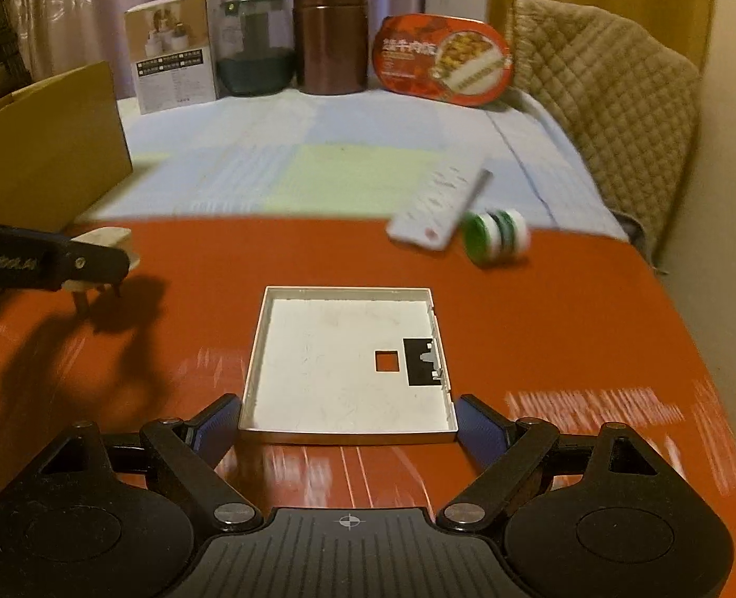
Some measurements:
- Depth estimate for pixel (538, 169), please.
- 355mm, roughly.
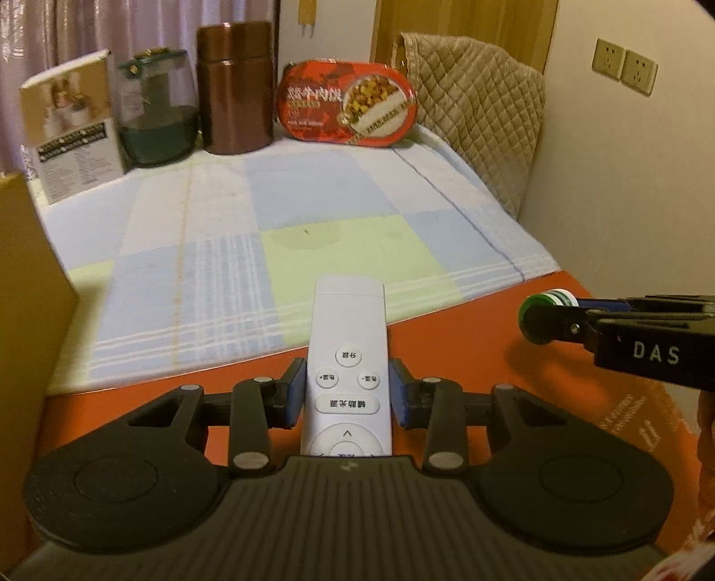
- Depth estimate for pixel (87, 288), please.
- 231mm, roughly.
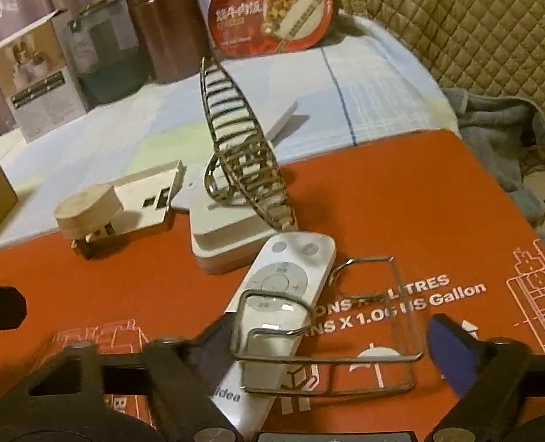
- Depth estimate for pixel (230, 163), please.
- 206mm, roughly.
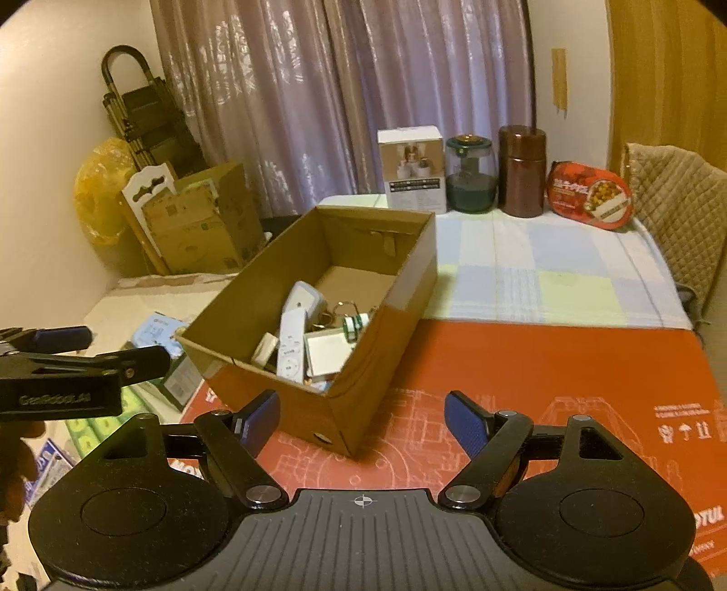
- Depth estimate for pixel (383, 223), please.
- 525mm, roughly.
